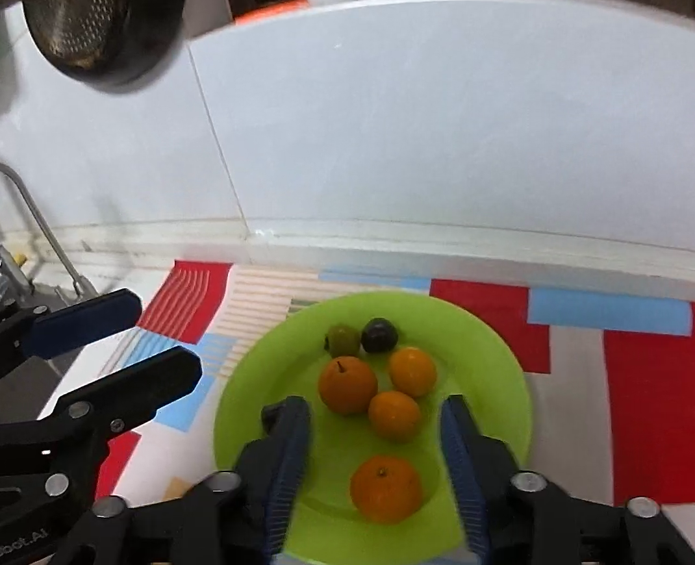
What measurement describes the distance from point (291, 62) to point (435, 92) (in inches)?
4.28

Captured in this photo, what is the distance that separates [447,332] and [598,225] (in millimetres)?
153

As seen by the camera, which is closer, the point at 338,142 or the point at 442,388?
the point at 442,388

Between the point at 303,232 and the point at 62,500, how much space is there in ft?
1.072

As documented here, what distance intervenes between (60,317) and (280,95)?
0.760ft

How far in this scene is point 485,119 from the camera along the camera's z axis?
0.252 meters

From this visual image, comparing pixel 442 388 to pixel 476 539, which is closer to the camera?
pixel 476 539

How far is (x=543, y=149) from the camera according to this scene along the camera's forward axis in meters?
0.250

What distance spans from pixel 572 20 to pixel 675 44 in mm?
75

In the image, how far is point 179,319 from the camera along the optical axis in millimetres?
381

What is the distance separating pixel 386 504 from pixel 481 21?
0.968ft

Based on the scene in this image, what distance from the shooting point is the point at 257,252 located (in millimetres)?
395

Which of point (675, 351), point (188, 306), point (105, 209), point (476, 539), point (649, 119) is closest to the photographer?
point (476, 539)

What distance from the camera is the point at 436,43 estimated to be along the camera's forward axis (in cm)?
22.6

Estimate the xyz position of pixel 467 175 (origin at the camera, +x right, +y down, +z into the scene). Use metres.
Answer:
(0.090, -0.083, 0.287)

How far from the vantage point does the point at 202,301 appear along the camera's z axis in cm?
39.5

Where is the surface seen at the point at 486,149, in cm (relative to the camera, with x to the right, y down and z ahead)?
(10.0, -9.8, 26.7)

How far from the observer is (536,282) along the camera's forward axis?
1.014 feet

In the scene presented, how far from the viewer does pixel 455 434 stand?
0.094 m

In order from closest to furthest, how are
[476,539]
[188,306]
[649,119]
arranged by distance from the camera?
1. [476,539]
2. [649,119]
3. [188,306]

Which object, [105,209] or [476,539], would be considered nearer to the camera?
[476,539]

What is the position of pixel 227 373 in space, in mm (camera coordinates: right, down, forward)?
(-104, 77, 325)

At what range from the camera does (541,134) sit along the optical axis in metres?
0.244
